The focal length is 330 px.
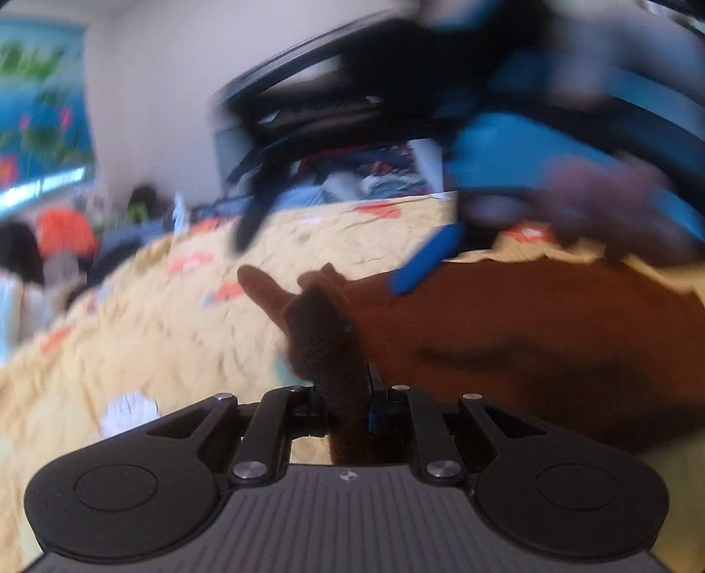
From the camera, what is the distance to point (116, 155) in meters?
2.021

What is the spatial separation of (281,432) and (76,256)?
981 mm

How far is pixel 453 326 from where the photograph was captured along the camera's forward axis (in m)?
0.269

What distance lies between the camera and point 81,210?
1591 mm

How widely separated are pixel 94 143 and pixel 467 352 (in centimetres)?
277.2

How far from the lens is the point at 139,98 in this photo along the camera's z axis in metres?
2.019

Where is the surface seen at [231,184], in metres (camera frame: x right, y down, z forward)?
(-0.870, -0.844, 2.241)

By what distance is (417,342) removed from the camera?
258mm

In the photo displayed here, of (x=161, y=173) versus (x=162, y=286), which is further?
(x=161, y=173)

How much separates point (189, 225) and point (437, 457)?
2.821ft

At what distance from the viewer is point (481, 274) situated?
0.341m

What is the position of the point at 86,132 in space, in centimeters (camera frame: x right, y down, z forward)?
(-192.2, -122.5, 161.7)

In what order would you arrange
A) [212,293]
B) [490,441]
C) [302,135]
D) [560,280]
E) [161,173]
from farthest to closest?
[161,173] → [212,293] → [560,280] → [302,135] → [490,441]

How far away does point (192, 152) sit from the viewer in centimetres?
228.4

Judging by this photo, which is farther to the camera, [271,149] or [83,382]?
[83,382]

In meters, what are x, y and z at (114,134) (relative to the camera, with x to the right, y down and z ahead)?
(-1.914, -1.348, 1.956)

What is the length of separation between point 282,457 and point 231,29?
2958 millimetres

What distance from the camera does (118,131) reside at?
6.567 feet

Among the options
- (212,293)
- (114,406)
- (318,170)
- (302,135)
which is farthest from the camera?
(318,170)

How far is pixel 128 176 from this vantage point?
7.196ft

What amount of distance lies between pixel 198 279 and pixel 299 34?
2477mm

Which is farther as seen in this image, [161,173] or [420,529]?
[161,173]

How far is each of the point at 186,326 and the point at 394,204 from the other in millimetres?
509
